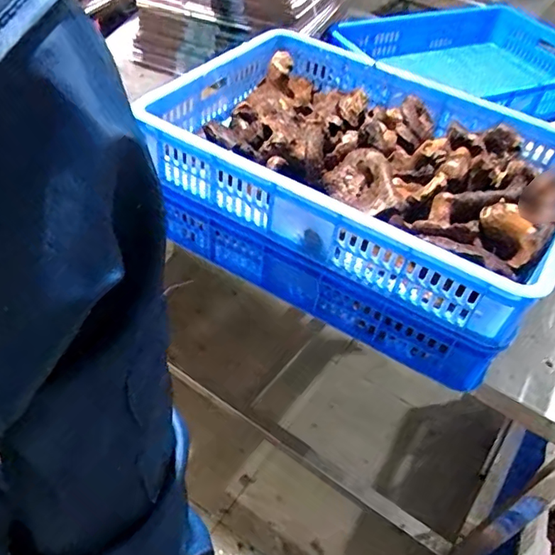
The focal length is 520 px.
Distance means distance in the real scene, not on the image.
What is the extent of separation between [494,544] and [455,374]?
57.9 centimetres

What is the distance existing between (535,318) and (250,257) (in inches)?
17.89

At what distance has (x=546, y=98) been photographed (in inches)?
47.81

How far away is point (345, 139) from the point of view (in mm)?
831

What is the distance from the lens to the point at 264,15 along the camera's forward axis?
1148 mm

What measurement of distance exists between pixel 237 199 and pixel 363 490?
0.74 metres

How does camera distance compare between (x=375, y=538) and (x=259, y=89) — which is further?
(x=375, y=538)

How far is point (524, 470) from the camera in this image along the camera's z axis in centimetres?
112.7

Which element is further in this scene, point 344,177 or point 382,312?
point 344,177

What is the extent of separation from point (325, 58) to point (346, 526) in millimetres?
1029

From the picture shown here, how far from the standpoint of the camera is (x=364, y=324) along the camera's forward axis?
725 millimetres

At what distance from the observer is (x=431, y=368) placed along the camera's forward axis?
692 mm

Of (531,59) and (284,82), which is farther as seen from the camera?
(531,59)

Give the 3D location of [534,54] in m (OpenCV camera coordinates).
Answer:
(0.725, -0.626, 1.537)

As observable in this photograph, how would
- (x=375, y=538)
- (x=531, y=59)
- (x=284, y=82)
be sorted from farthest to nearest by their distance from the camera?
(x=531, y=59)
(x=375, y=538)
(x=284, y=82)

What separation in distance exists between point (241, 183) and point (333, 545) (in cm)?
94.0

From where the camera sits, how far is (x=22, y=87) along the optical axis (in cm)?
15.3

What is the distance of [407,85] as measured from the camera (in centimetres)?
92.4

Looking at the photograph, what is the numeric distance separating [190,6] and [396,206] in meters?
0.73

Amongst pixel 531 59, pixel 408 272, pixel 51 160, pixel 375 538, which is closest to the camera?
pixel 51 160

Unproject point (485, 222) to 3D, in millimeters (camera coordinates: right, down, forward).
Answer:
(285, -74, 729)

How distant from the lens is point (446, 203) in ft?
2.33

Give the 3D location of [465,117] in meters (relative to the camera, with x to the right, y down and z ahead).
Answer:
(0.311, -0.264, 0.893)
